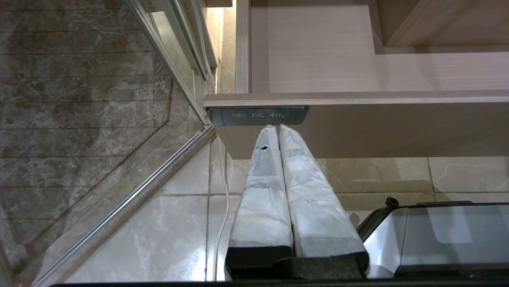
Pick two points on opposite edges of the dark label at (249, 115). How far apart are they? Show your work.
Real size: about 8.3 cm
Edge pixels: (210, 117), (306, 114)
Apparent size = sqrt((306 - 210)^2 + (117 - 114)^2) = 96 px
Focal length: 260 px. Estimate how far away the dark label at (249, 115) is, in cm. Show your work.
Distance = focal length * real size / apparent size = 260 * 8.3 / 96 = 22.5 cm
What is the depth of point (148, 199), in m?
0.52
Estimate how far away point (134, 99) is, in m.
0.57
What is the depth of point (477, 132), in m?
0.28
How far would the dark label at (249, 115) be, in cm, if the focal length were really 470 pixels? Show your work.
Distance = focal length * real size / apparent size = 470 * 8.3 / 96 = 40.6 cm
